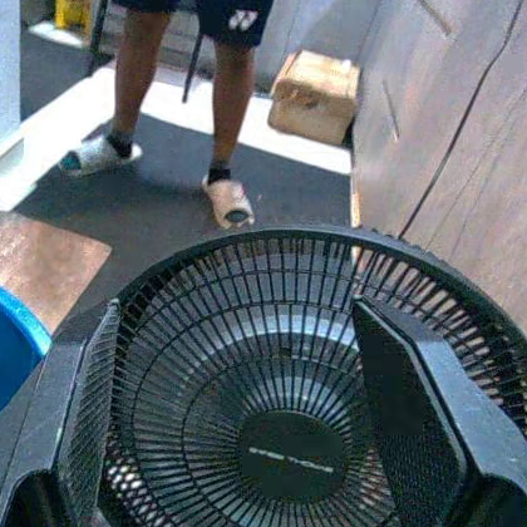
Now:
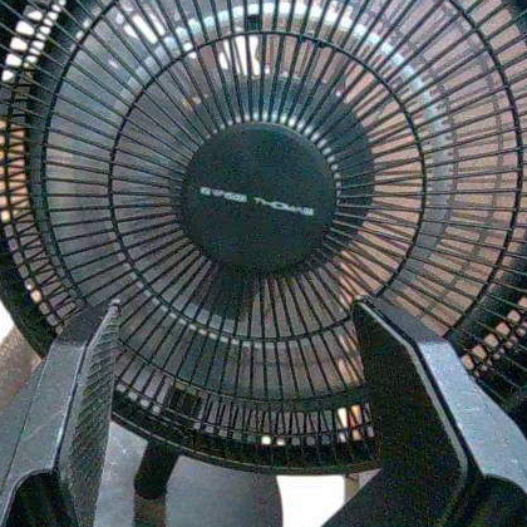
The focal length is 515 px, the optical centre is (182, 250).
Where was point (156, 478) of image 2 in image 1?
out of view
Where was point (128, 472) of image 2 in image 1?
out of view
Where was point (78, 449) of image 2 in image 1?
on the gripper
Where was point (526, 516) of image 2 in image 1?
on the gripper
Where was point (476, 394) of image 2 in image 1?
on the gripper
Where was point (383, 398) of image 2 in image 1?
on the gripper
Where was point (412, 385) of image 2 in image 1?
on the gripper
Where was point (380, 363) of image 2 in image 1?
on the gripper
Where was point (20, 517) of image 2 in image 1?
on the gripper
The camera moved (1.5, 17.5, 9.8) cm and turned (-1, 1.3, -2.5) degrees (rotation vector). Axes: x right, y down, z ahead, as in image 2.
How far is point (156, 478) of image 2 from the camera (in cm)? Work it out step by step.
Same point in image 1: out of view, so can't triangulate
Depth by eye ≈ 59.6 cm
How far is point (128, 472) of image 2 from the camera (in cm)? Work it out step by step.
Same point in image 1: out of view, so can't triangulate
Depth by eye ≈ 63.4 cm
